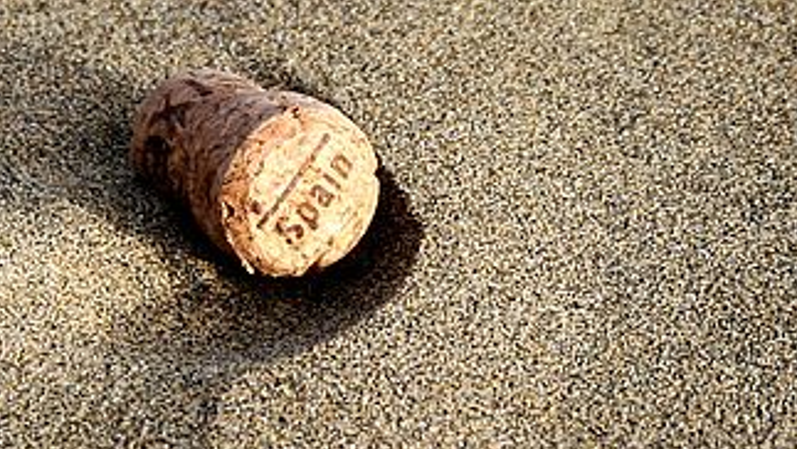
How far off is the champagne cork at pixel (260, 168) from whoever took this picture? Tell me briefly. It's about 0.421 m away.
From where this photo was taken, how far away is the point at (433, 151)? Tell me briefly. Its depth is about 0.452 m.
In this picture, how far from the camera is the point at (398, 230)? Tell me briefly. The depth is 0.442 m.
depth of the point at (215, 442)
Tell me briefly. Depth: 0.409 m.
